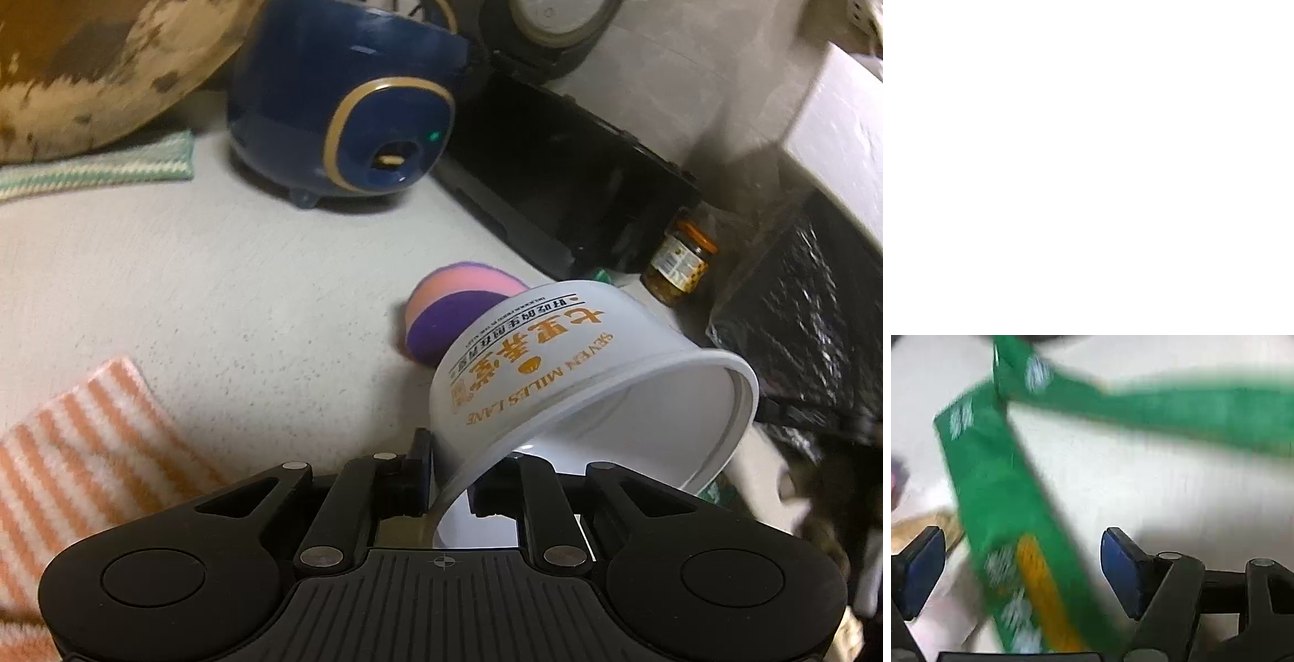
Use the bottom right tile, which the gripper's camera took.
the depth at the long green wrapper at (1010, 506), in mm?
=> It's roughly 218 mm from the lens.
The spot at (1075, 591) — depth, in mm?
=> Around 192 mm.
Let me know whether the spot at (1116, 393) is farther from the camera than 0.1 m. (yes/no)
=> yes
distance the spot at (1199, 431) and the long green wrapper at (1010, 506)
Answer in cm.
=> Just about 10.3 cm.
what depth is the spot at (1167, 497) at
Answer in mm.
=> It's roughly 225 mm from the lens.
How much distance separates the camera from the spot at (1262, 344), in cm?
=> That's 27.6 cm.
